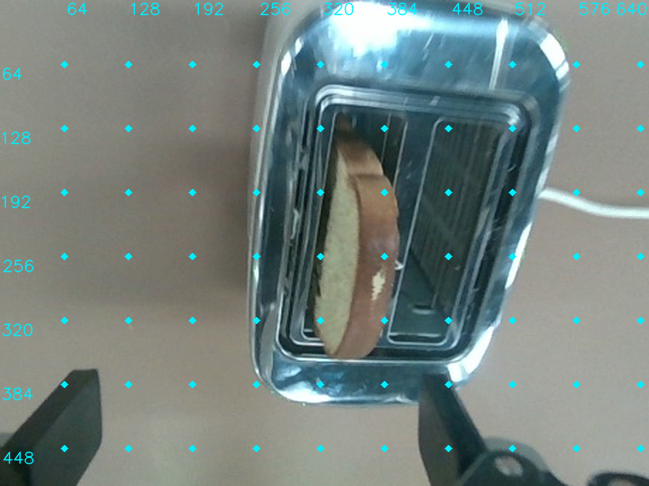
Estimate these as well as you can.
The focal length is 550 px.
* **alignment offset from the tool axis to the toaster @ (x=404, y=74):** right by 62 mm, up by 102 mm
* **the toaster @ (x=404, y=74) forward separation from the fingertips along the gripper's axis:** 114 mm
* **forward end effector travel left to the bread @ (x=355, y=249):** 98 mm
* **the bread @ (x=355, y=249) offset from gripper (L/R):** right by 37 mm
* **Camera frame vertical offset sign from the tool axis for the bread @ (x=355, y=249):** up
